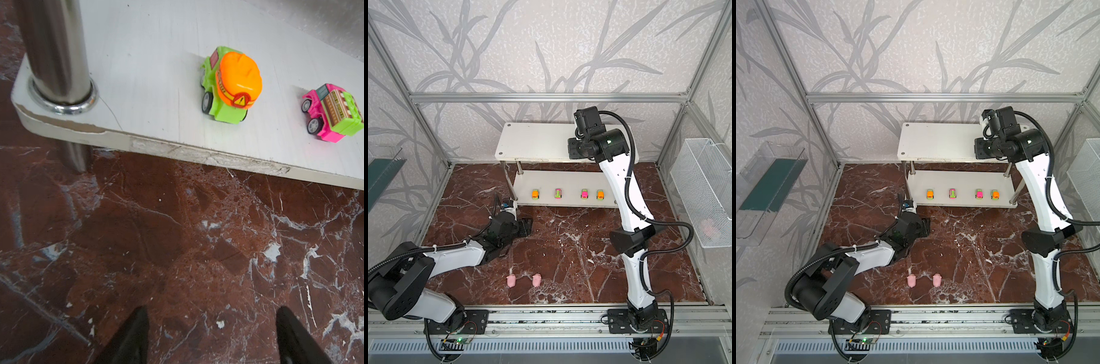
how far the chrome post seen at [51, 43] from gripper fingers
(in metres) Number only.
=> 0.124
